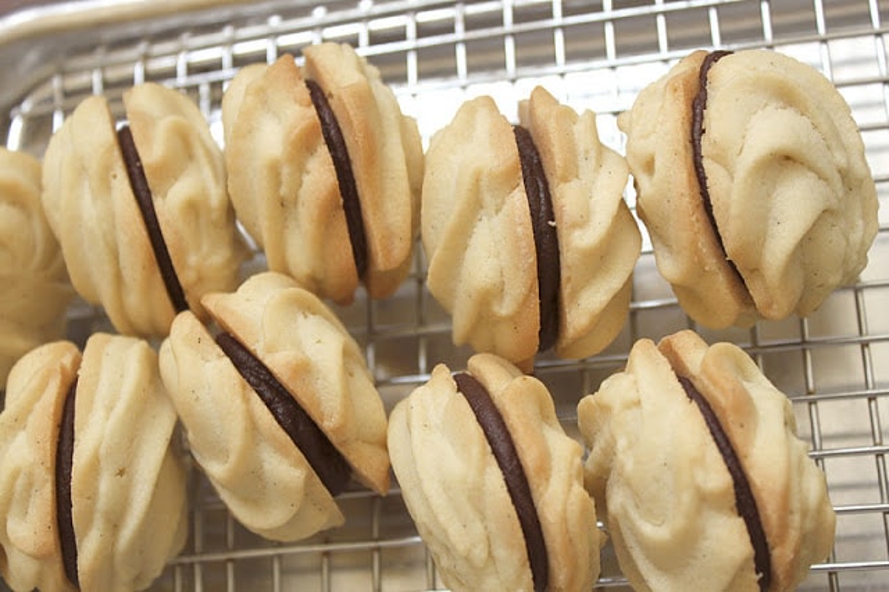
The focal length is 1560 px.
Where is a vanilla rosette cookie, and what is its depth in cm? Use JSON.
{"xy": [527, 229], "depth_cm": 28.4}
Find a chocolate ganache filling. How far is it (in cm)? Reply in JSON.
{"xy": [698, 145], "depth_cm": 28.3}
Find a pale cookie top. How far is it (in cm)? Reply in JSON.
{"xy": [752, 186], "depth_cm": 27.7}
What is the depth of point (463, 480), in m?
0.271
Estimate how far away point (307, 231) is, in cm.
29.7
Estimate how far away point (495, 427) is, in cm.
27.6
